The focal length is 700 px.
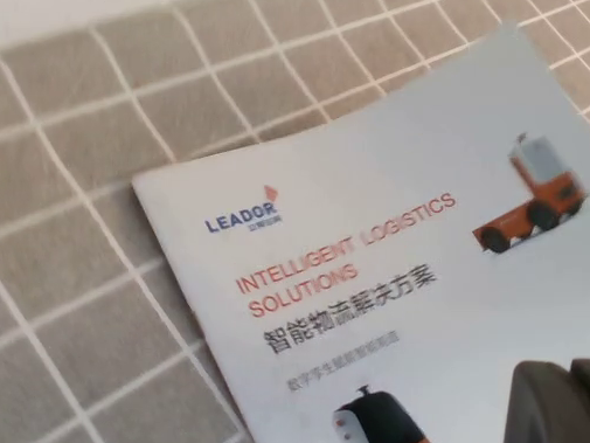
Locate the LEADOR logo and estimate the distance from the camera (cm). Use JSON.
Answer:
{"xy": [242, 217], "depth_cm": 38.9}

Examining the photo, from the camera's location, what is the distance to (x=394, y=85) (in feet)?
1.68

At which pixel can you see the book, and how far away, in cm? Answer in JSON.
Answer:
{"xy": [386, 239], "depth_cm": 42.2}

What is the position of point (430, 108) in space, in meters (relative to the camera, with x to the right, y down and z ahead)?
(0.098, -0.082, 0.515)

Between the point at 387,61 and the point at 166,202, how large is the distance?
22.8 centimetres

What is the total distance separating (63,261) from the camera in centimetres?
33.4

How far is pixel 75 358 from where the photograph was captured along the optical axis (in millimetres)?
311

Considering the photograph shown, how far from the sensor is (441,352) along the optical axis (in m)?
0.39

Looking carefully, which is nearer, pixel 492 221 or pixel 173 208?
pixel 173 208

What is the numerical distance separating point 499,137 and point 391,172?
4.54 inches

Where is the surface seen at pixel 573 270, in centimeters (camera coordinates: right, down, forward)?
(18.4, 3.3, 47.2)

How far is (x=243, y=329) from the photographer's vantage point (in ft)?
1.14

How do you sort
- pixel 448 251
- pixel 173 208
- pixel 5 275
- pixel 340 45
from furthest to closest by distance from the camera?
pixel 340 45
pixel 448 251
pixel 173 208
pixel 5 275

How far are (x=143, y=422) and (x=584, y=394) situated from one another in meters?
0.24

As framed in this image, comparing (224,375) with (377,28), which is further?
(377,28)

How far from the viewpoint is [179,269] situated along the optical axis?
354 millimetres

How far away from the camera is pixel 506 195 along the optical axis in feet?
1.61

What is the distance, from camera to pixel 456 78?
54.6 centimetres

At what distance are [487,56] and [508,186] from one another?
138 mm
